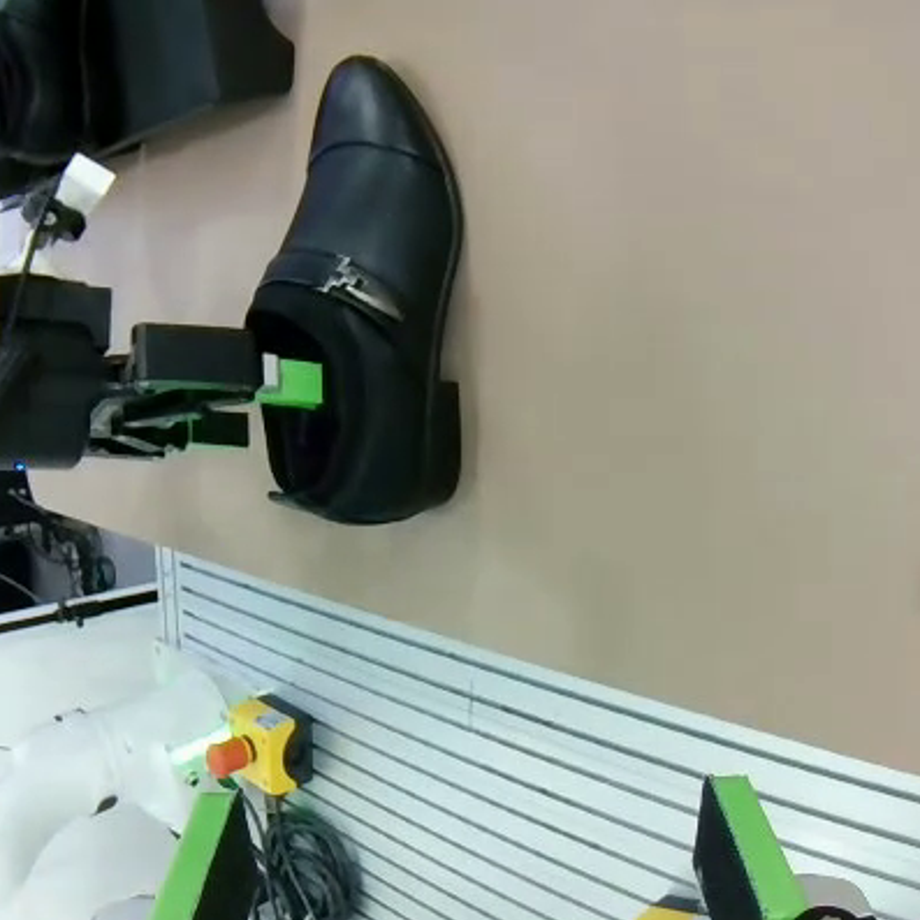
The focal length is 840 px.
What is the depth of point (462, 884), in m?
0.746
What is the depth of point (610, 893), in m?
0.630
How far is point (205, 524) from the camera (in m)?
0.664
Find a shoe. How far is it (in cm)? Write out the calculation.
Location: (358, 269)
Endpoints: (259, 288), (451, 292)
Span in the image = sqrt((451 - 259)^2 + (292 - 288)^2) = 192 px
Actual span ≈ 10.1 cm
Distance = focal length * actual span / span in the image = 840 * 10.1 / 192 = 44.2 cm
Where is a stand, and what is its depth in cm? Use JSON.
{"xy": [172, 47], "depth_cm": 47.6}
